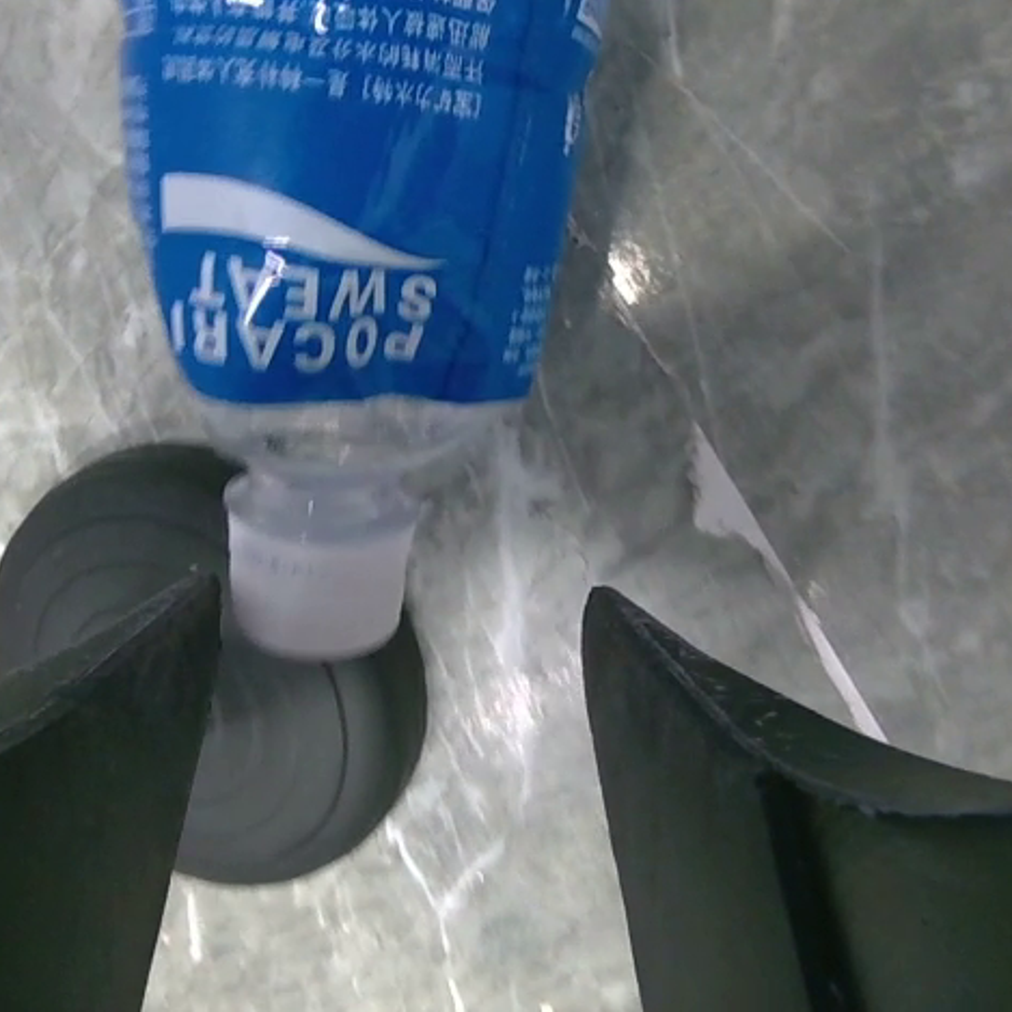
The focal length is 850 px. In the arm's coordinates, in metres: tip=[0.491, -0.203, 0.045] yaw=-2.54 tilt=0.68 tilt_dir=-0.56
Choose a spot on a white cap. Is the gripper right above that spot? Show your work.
White cap: at (324, 596)
Going straight down, the gripper lands at: (401, 599)
Offset right in the picture ~ -0.007 m
Offset up in the picture ~ 0.005 m
Picture right, in the arm's axes = (cos(yaw), sin(yaw)) = (cos(-2.54), sin(-2.54)) = (-0.824, -0.566)
Picture up, in the arm's axes = (-sin(yaw), cos(yaw)) = (0.566, -0.824)
Move = offset right * picture right + offset up * picture up = -0.007 * (-0.824, -0.566) + 0.005 * (0.566, -0.824) = (0.009, 0.000) m
Target = tip + move = (0.491, -0.203) + (0.009, 0.000) = (0.500, -0.203) m
Length of the move = sqrt(0.009**2 + 0.000**2) = 0.009 m
Lined up (within 0.02 m)? 0.009 < 0.02, so yes
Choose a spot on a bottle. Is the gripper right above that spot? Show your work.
Bottle: at (354, 147)
Going straight down, the gripper lands at: (401, 599)
Offset right in the picture ~ 0.006 m (as if seen from straight overhead; perspective puts the point's pixel left of the landing spot)
Offset up in the picture ~ 0.070 m
Picture right, in the arm's axes = (cos(yaw), sin(yaw)) = (cos(-2.54), sin(-2.54)) = (-0.824, -0.566)
Picture up, in the arm's axes = (-sin(yaw), cos(yaw)) = (0.566, -0.824)
Move = offset right * picture right + offset up * picture up = 0.006 * (-0.824, -0.566) + 0.070 * (0.566, -0.824) = (0.035, -0.061) m
Target = tip + move = (0.491, -0.203) + (0.035, -0.061) = (0.526, -0.264) m
Length of the move = sqrt(0.035**2 + (-0.061)**2) = 0.070 m
Lined up (within 0.02 m)? 0.070 >= 0.02, so no
